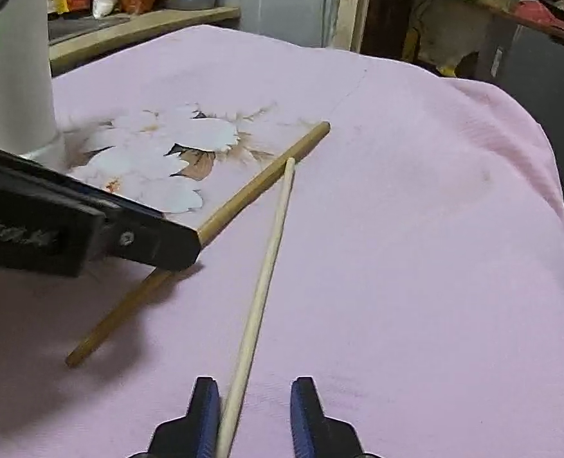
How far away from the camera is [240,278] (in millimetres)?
160

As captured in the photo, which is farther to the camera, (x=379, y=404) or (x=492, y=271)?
(x=492, y=271)

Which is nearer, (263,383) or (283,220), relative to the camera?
(263,383)

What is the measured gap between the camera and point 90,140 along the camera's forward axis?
24.2 cm

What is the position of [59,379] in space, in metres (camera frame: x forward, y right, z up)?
(0.114, -0.077, -0.050)

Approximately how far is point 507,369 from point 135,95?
32.4 centimetres

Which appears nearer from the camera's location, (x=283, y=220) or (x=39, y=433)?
(x=39, y=433)

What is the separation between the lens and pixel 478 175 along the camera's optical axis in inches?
9.87

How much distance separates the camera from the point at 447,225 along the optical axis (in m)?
0.202

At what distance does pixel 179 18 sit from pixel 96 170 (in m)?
0.563

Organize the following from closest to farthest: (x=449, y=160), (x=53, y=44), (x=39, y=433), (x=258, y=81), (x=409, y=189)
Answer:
(x=39, y=433)
(x=409, y=189)
(x=449, y=160)
(x=258, y=81)
(x=53, y=44)

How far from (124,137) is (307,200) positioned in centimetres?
13.1

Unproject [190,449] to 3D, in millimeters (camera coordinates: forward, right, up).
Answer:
(78, -20, -50)

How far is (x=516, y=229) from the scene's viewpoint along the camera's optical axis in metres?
0.207

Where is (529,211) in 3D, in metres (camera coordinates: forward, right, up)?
(0.225, 0.163, 0.017)

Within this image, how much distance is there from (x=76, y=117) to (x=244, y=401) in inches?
10.23

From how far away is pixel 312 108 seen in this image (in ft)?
1.004

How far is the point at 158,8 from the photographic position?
724mm

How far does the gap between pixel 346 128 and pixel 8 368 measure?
0.848ft

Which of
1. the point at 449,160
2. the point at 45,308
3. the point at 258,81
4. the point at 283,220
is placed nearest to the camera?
the point at 45,308

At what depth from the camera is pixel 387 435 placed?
0.109 m

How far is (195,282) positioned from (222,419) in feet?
0.198

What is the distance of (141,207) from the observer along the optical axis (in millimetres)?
158
